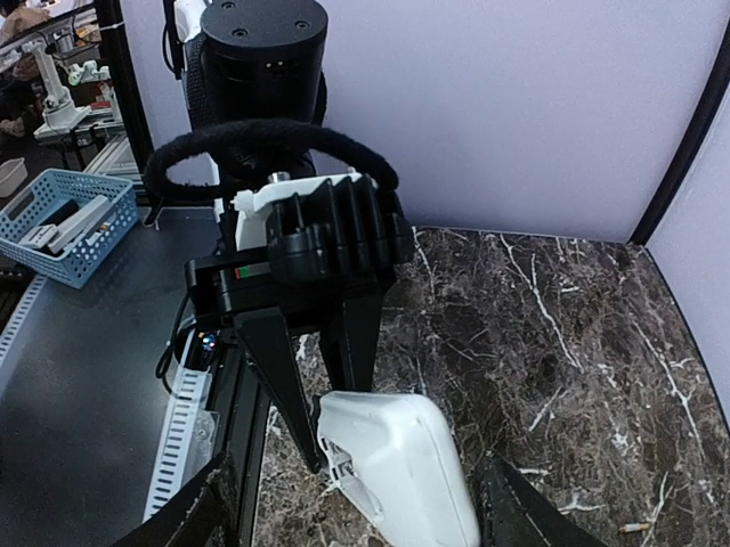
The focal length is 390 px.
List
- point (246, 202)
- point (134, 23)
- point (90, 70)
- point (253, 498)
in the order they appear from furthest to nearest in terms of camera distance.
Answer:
point (90, 70) → point (134, 23) → point (253, 498) → point (246, 202)

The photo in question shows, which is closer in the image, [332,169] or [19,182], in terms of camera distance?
[332,169]

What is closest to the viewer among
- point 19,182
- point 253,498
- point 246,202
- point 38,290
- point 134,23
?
point 246,202

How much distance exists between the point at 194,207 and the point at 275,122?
2.197ft

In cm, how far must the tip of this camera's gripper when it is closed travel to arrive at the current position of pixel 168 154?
10.2

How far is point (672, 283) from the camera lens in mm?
611

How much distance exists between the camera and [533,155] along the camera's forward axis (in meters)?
0.610

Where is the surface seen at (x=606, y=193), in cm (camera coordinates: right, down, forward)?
(50.1, -16.2, 65.5)

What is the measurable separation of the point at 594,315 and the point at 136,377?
68.8 centimetres

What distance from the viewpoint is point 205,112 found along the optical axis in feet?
0.702

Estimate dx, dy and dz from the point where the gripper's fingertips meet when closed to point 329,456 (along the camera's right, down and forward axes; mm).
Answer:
(-11, 21, 52)

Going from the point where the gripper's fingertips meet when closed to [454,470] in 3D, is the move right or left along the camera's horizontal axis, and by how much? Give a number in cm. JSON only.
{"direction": "right", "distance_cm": 2.2}

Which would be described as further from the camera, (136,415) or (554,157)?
(554,157)

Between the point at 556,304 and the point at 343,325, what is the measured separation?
511mm

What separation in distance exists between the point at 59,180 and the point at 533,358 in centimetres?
95.4

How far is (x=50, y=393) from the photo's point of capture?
0.418 metres

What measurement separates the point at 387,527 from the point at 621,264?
746 millimetres

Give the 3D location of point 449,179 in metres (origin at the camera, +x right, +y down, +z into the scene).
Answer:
(0.167, -0.166, 0.654)

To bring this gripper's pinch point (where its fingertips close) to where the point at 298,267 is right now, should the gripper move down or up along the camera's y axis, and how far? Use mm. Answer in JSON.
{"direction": "up", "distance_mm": 54}

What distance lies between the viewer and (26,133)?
236.2cm

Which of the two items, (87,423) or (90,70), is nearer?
(87,423)

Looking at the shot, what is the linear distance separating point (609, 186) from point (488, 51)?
37.6 centimetres

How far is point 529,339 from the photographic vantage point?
51.7 cm

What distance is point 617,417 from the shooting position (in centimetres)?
42.9

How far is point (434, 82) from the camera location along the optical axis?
1.736 ft

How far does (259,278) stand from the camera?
0.527ft

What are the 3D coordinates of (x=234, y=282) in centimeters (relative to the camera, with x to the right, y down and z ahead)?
(-5.0, 0.3, 15.8)
